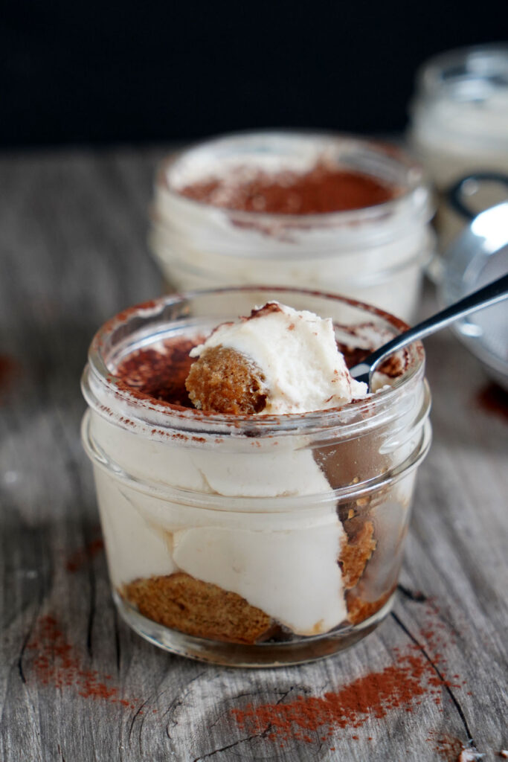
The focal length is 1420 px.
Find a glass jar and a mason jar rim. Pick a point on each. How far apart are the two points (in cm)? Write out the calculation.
Glass jar: pixel (253, 495), depth ≈ 27.3 cm
Mason jar rim: pixel (243, 422), depth ≈ 26.7 cm
Difference across the image ≈ 1.4 cm
Depth difference = 27.3 − 26.7 = 0.6 cm
Distance = √(difference across the image² + depth difference²) = √(1.4² + 0.6²) = 1.5 cm
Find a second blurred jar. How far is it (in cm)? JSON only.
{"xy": [294, 216], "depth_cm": 38.5}
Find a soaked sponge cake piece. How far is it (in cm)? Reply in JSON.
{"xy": [198, 608], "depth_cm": 28.5}
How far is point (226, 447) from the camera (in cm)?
26.9
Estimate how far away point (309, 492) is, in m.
0.27
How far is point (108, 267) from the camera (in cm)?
49.0
